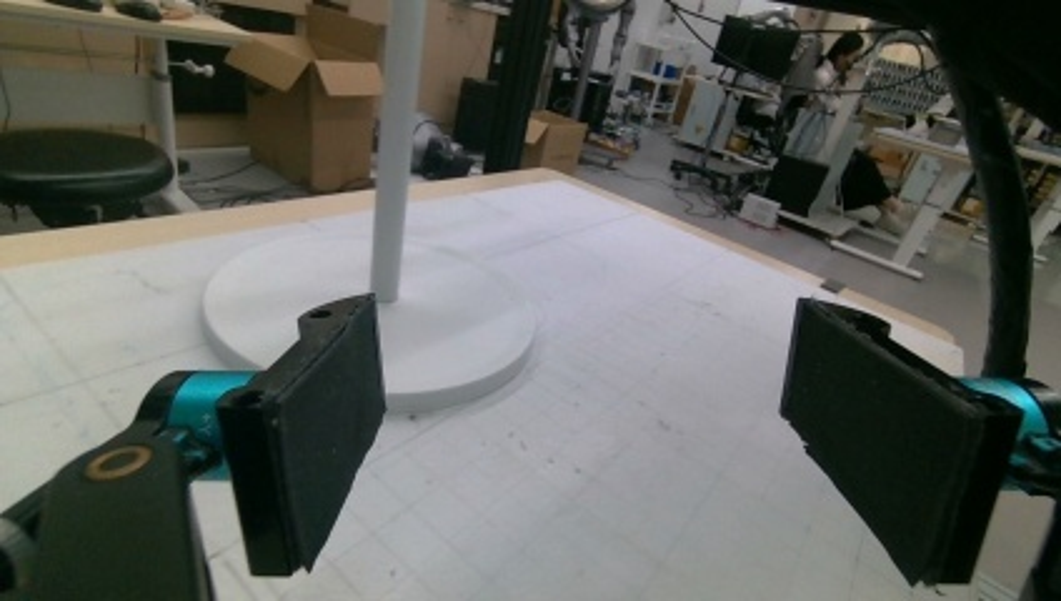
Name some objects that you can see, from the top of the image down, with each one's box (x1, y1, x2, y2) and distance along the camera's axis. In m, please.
1. white desk: [0, 0, 250, 213]; 1.446 m
2. cardboard box: [225, 5, 383, 193]; 2.017 m
3. black office chair: [736, 95, 806, 158]; 3.886 m
4. cardboard box: [520, 110, 588, 175]; 2.736 m
5. white desk: [831, 128, 971, 280]; 3.094 m
6. black round stool: [0, 130, 175, 228]; 0.909 m
7. cardboard box: [868, 145, 911, 180]; 3.778 m
8. white desk: [0, 170, 911, 601]; 0.296 m
9. white round stand: [203, 235, 538, 413]; 0.344 m

